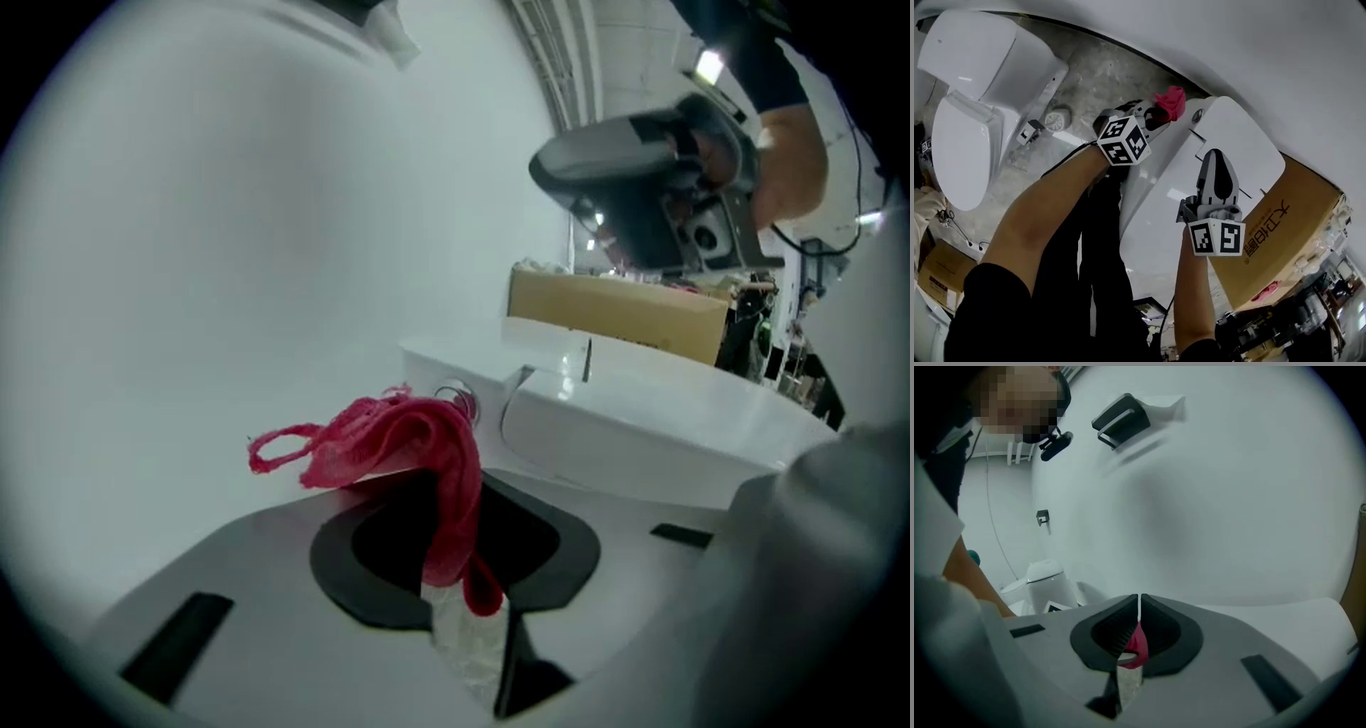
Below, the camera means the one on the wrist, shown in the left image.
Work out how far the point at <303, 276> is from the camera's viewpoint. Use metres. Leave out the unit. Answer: 0.194
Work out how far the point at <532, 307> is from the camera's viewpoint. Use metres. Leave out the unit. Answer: 0.765
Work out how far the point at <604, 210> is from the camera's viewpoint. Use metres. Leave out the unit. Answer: 0.102
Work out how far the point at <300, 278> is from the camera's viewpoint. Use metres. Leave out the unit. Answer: 0.192
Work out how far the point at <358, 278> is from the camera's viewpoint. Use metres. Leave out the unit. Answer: 0.252
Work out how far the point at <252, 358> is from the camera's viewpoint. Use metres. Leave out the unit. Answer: 0.166
